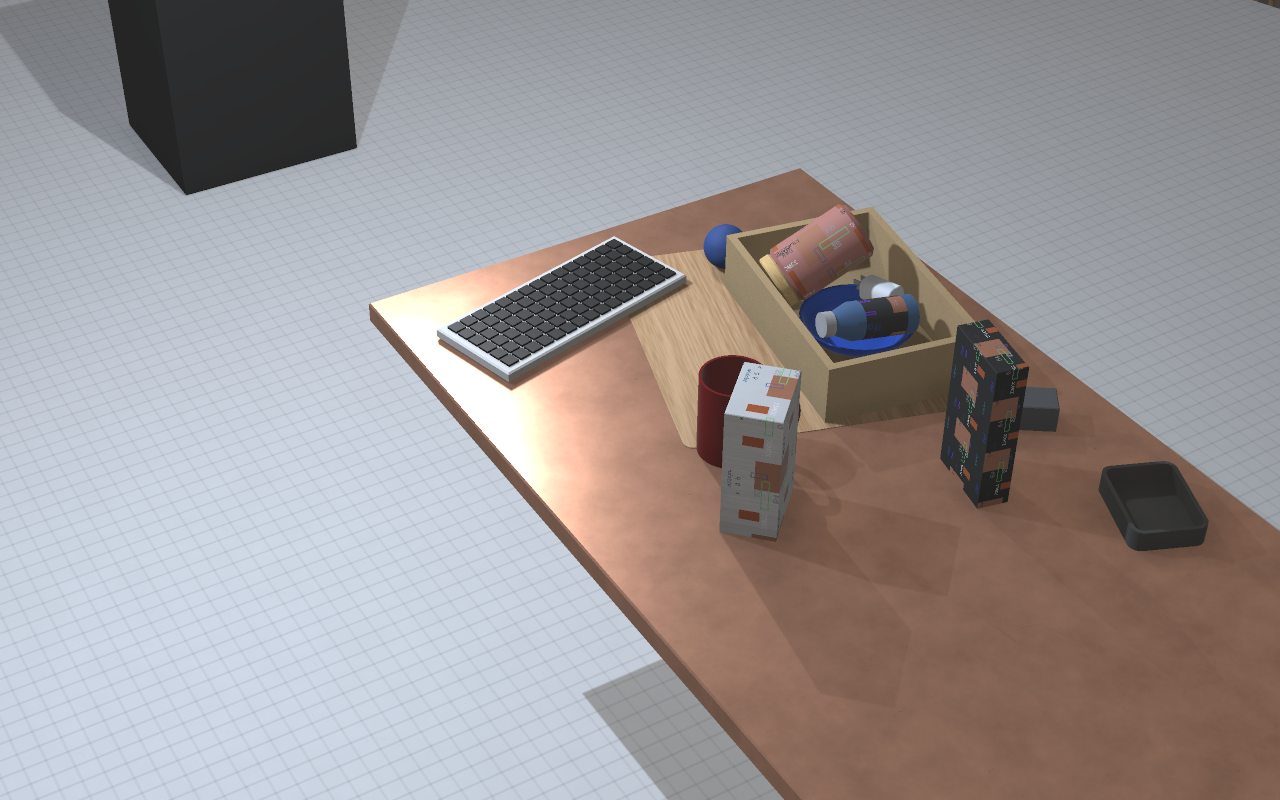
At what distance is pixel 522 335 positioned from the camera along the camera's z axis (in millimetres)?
2297

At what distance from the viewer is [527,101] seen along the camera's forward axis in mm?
4294

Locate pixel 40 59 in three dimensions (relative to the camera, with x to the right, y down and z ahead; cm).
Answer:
(-138.9, -78.9, 443.9)

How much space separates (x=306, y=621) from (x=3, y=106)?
1.870m

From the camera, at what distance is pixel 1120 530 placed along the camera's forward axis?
6.711 feet

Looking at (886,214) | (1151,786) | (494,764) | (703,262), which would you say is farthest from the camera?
(886,214)

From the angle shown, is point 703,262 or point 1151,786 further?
point 703,262

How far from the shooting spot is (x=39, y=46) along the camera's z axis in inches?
176.81

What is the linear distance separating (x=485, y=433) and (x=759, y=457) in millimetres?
364

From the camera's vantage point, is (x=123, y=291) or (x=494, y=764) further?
(x=123, y=291)

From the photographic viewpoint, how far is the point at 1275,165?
13.420 ft

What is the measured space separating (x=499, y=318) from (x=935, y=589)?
0.662 metres

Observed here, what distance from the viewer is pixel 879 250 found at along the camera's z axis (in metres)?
2.411

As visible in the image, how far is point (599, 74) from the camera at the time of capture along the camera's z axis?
4.399 m

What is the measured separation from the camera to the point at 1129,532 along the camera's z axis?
79.54 inches

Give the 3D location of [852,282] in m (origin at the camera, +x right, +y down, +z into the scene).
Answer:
(0.268, -0.148, 2.419)

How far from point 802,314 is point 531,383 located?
0.339m
